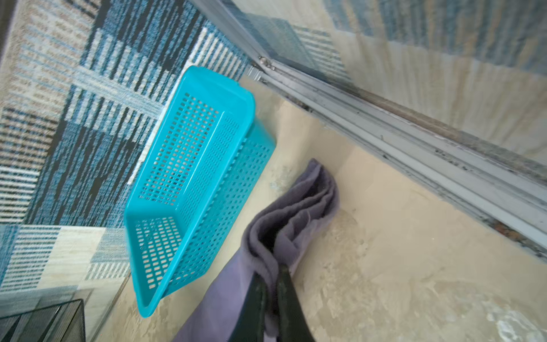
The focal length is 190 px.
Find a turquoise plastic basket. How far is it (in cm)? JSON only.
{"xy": [211, 148], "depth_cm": 46.0}
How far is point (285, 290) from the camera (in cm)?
7.6
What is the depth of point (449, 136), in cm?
22.9
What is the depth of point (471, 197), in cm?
19.0
